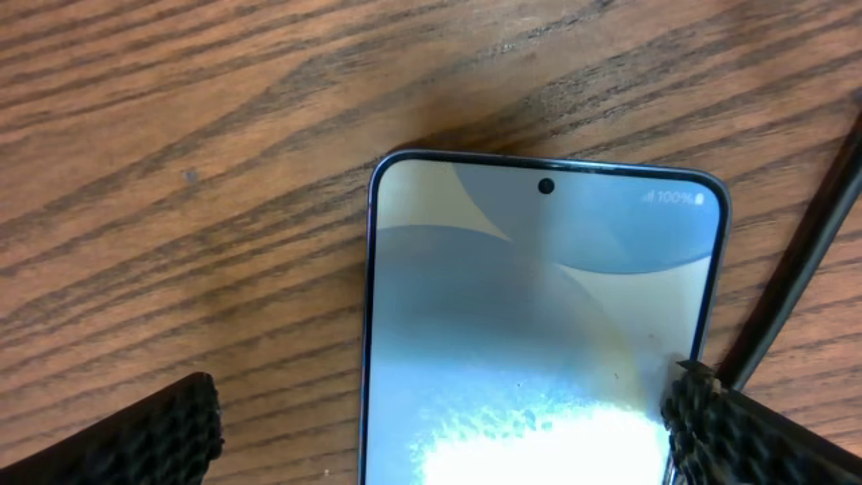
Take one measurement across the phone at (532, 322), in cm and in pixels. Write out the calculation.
Physical size ≈ 7.9 cm
Edges: (366, 316), (705, 330)
Apparent size = √((705 − 366)² + (330 − 316)²) = 339 px
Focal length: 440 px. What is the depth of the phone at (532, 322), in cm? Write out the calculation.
Depth = focal length × physical size ÷ apparent size = 440 × 7.9 ÷ 339 = 10.3 cm
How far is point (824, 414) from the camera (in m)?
0.11
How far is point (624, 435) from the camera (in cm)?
10.3
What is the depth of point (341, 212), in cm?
10.5
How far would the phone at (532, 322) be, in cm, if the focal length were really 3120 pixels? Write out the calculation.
Depth = focal length × physical size ÷ apparent size = 3120 × 7.9 ÷ 339 = 72.7 cm
